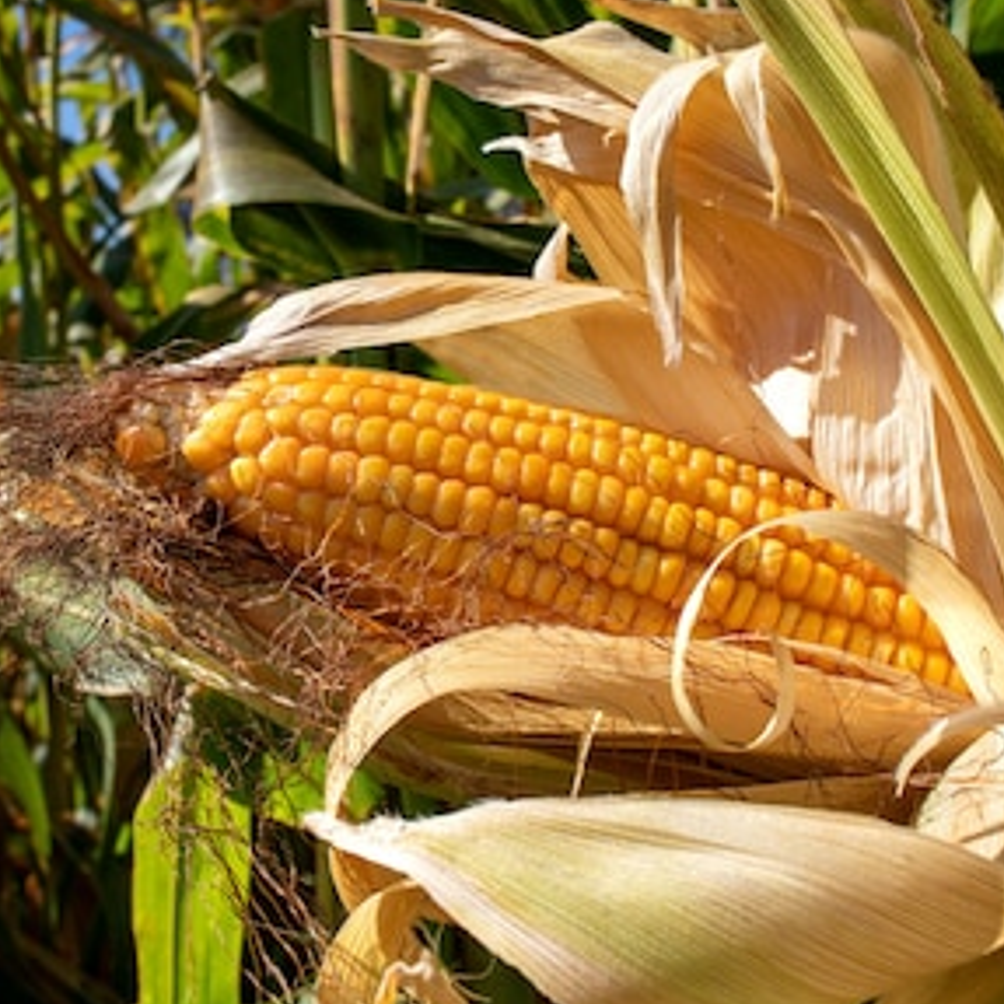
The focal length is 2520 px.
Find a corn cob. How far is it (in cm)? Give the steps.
Position in the image: (526, 512)
Endpoints: (134, 421), (932, 624)
Size in pixels = √((932 - 134)² + (624 - 421)²) = 823 px
Physical size ≈ 18.3 cm
Depth = focal length · physical size / size in pixels = 2520 · 18.3 / 823 = 56.0 cm
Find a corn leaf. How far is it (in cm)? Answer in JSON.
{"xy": [701, 907], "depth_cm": 49.5}
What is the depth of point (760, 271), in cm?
58.9
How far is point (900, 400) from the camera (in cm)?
56.6
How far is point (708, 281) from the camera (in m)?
0.592
